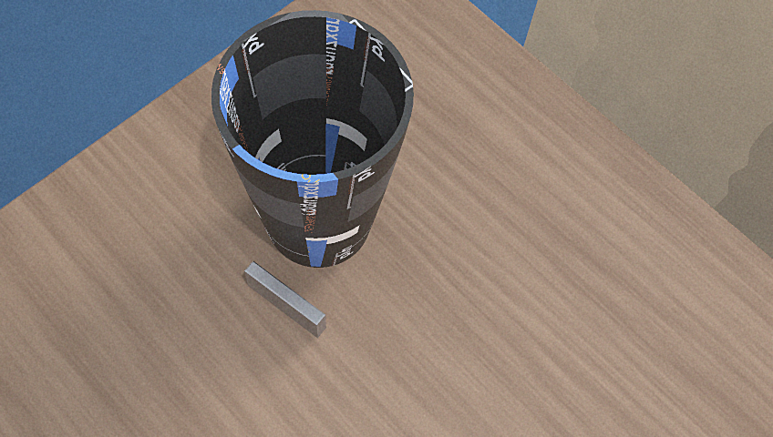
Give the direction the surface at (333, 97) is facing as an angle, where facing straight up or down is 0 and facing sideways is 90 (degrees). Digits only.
84
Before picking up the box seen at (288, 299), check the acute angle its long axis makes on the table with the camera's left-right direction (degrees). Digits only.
37
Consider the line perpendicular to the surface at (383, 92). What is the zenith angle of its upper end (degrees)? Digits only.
84
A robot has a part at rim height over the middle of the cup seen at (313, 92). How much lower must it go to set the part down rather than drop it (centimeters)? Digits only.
14
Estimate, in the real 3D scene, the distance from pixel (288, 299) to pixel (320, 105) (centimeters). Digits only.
11
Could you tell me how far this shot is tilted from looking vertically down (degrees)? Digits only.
25
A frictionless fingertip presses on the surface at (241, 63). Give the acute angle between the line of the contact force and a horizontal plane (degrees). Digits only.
5
